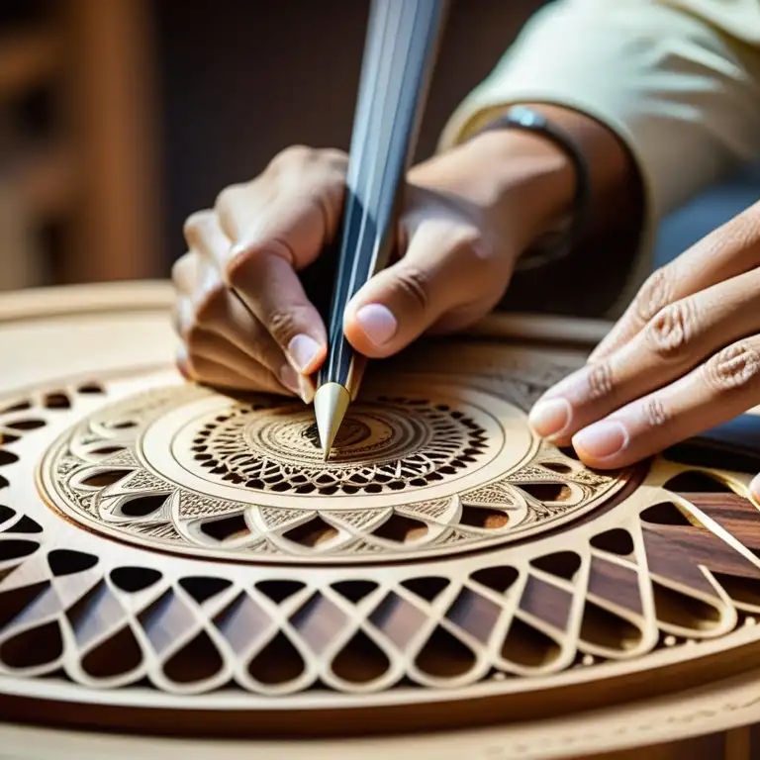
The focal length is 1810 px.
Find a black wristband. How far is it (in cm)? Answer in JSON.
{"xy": [580, 188], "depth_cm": 73.1}
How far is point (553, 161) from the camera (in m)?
0.720
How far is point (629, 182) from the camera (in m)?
0.760
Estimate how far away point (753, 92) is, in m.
0.791
